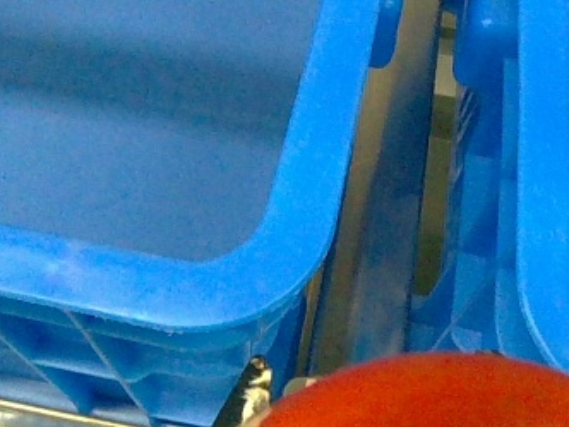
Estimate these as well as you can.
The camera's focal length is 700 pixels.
Question: For the surface at (84, 292) and the surface at (14, 55), which is farther from the camera?
Answer: the surface at (14, 55)

Question: How far is the surface at (170, 359) from where the picture was taken? No need to be exact.
Answer: 19cm

Question: How much is the distance from the surface at (170, 359) to the surface at (213, 129)? No need to be exact.
Answer: 18cm

Question: How far away from the viewer does the surface at (213, 129) sit? No need to be exact.
Answer: 35cm

Question: I'd like to know how much farther the surface at (119, 167) is than the surface at (326, 57) from where the camera is. No need to be exact.
Answer: 17cm

Question: Between the surface at (137, 4) and the surface at (119, 167), what's the distance? No need to be exact.
Answer: 10cm

